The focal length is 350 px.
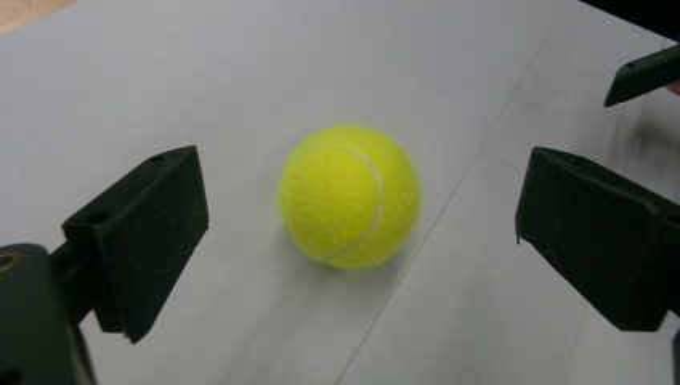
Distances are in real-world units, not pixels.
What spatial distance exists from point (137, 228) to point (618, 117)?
34.1 centimetres

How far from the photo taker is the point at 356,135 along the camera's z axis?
147mm

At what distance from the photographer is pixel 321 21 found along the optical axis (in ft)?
0.925

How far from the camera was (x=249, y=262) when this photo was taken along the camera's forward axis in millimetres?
177

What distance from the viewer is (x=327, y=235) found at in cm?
13.9

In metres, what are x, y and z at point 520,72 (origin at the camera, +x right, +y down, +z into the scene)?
(0.149, -0.099, 0.286)

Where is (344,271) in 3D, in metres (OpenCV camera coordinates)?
(0.002, 0.041, 0.182)

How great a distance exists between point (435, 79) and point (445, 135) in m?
0.056

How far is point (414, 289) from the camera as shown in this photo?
0.599 ft

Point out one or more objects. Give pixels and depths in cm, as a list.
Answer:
- tennis ball (348, 196): 13.5 cm

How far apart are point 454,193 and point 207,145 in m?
0.154

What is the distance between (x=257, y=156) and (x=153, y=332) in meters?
0.106

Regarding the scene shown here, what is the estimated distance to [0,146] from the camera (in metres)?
0.188

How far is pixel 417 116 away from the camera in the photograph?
0.245 meters

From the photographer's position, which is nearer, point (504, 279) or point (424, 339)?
point (424, 339)

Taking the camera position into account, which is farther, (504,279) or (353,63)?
(353,63)

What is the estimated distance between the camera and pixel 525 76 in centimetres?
28.6

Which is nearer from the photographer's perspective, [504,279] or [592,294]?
[592,294]
